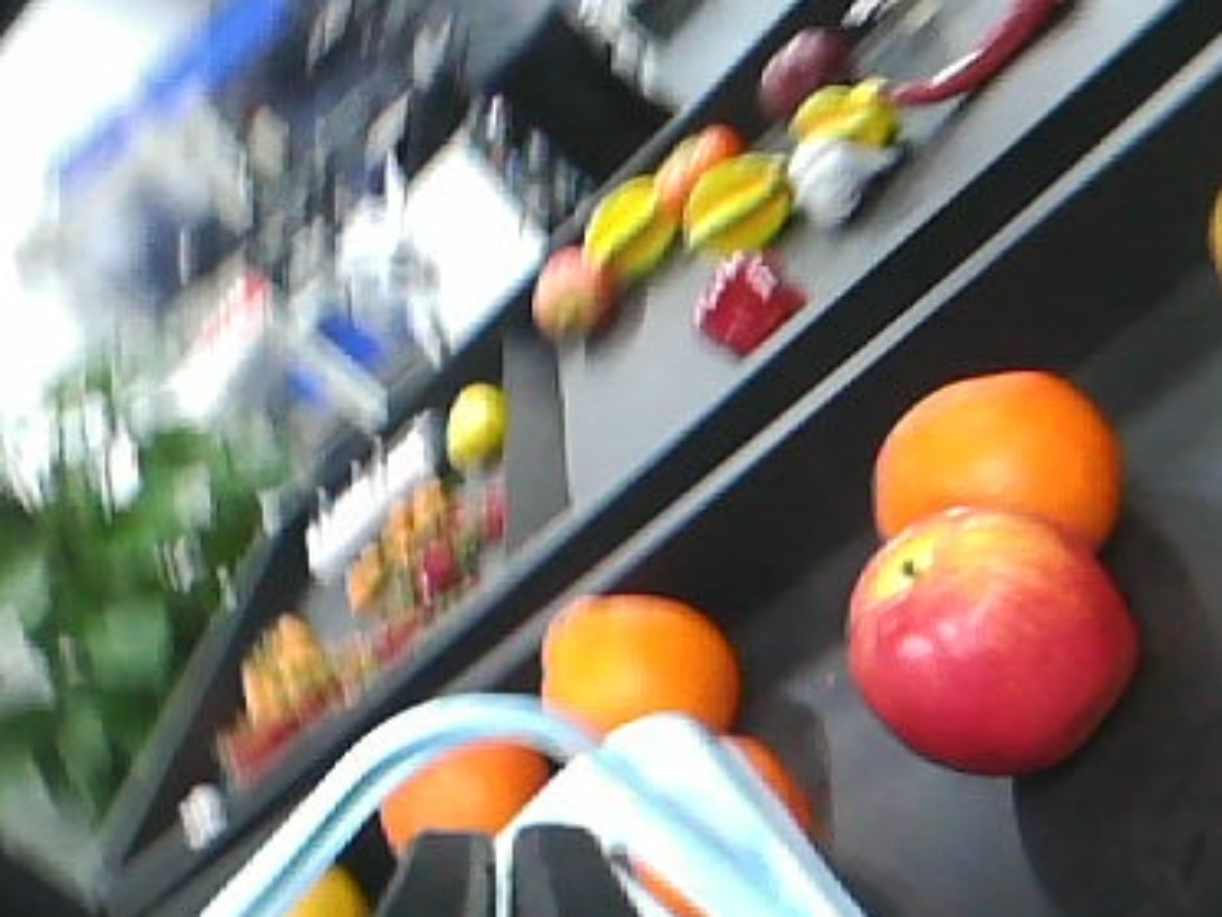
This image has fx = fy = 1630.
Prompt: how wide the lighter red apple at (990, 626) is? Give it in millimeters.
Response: about 97 mm

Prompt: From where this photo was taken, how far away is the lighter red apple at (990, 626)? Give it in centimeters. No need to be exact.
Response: about 56 cm

